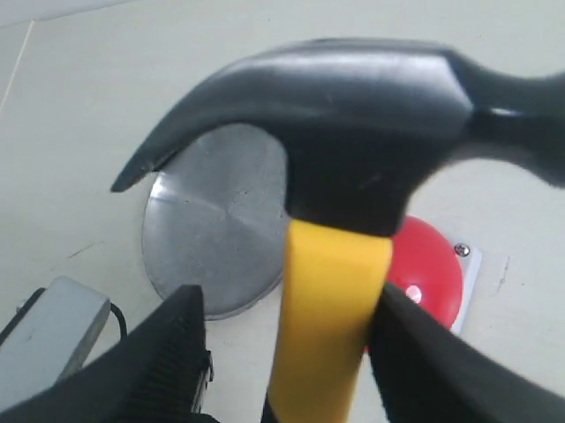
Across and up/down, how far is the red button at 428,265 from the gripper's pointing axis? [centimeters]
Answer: Right 9 cm, then down 6 cm
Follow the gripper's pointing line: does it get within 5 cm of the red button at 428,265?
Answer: No
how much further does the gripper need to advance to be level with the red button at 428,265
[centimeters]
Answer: About 13 cm
